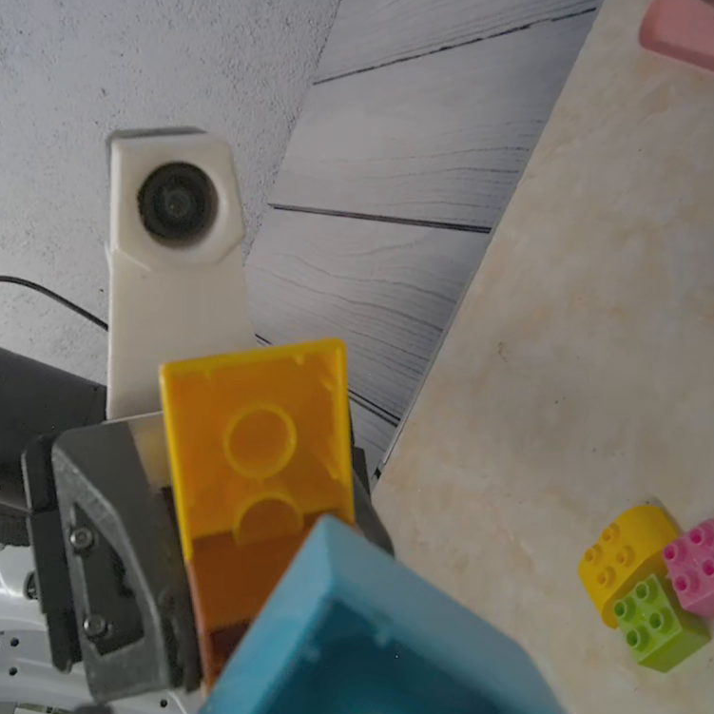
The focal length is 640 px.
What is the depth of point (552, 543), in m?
0.429
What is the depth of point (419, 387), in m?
0.686
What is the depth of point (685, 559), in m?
0.316
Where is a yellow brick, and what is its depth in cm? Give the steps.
Pixel: (628, 551)
Edges: (592, 600), (665, 512)
Size in pixels = √((665 − 592)² + (600 − 512)²) = 114 px
Physical size ≈ 6.2 cm
Depth = focal length × physical size ÷ size in pixels = 640 × 6.2 ÷ 114 = 34.8 cm
